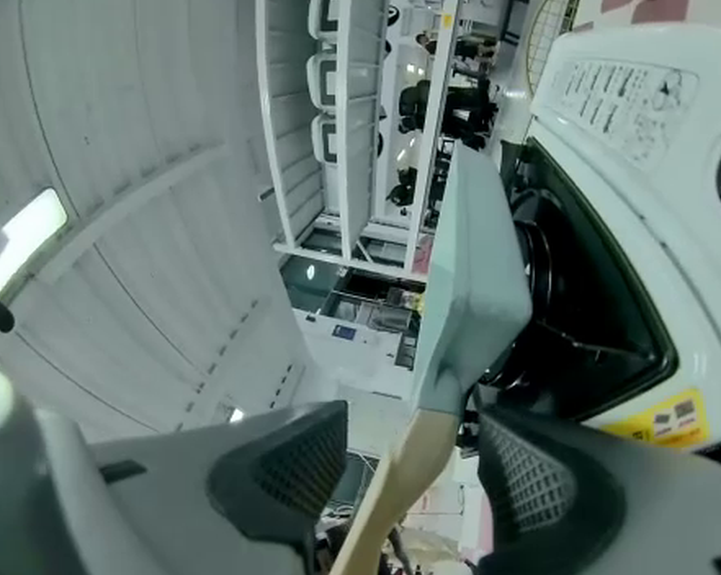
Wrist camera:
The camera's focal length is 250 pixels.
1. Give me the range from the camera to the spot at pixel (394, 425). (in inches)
152.4 inches
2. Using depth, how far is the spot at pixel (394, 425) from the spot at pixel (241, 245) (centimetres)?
353.0 centimetres
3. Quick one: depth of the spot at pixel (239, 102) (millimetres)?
1814 millimetres
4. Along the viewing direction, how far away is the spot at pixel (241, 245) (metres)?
2.637 metres
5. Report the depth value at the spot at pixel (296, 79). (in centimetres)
120.4 centimetres
